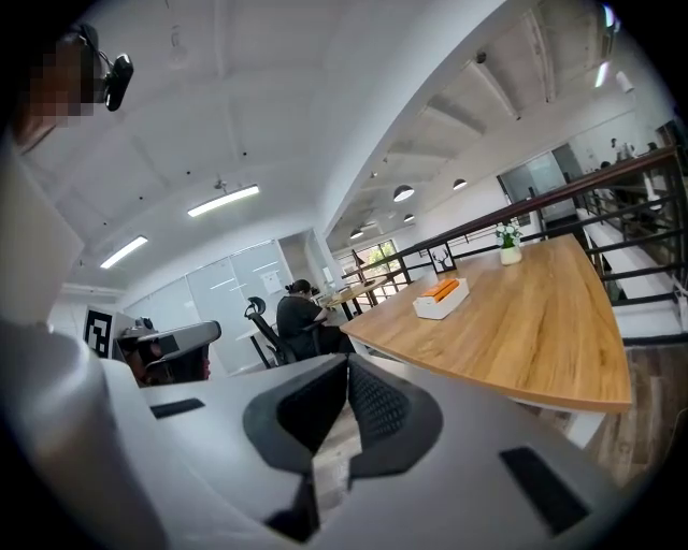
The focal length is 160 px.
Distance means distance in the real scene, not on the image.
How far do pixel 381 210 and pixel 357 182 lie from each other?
16.430ft

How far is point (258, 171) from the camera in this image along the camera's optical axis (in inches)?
106.64

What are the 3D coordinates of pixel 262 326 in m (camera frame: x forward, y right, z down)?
(1.318, -0.754, 0.427)

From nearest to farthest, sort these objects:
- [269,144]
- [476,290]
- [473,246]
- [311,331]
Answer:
[476,290], [311,331], [269,144], [473,246]

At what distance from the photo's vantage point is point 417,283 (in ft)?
3.57

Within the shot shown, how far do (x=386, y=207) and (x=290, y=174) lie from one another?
15.219 feet

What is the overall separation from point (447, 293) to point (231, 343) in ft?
12.86

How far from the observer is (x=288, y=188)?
11.728 ft

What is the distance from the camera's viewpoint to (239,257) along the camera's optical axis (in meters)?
3.19

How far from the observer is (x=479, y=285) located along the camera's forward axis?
0.58 metres

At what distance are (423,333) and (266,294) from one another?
11.330 feet

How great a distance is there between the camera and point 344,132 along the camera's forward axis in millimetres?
1765

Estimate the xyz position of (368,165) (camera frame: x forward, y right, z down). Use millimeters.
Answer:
(1816, 261, -1430)

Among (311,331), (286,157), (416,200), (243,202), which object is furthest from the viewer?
(416,200)

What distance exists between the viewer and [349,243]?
6.53 meters

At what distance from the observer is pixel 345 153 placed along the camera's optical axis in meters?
1.96

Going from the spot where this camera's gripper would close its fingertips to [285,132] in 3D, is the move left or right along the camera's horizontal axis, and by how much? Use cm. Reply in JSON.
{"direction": "left", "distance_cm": 107.5}

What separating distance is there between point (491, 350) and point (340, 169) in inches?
108.63

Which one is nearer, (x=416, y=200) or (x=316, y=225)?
(x=316, y=225)

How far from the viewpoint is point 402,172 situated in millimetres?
4768

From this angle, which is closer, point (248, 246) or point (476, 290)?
point (476, 290)

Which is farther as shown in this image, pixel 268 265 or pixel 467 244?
pixel 467 244

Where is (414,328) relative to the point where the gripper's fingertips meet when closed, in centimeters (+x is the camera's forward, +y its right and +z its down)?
(42.5, 24.0, 12.3)

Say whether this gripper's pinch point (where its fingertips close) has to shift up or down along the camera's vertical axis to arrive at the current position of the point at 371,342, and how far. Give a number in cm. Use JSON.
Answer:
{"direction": "down", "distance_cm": 18.6}

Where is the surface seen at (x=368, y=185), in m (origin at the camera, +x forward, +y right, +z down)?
(4.919, 0.679, -3.078)

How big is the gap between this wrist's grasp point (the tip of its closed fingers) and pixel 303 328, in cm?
138.3

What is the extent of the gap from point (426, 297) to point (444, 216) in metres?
7.31
